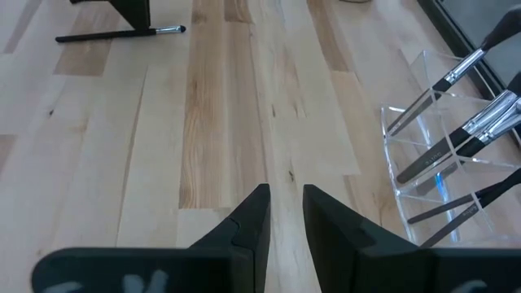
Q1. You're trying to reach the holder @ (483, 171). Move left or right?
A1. right

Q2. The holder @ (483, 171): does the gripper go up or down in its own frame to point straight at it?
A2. down

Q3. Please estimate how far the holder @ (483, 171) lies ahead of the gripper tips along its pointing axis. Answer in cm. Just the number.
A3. 17

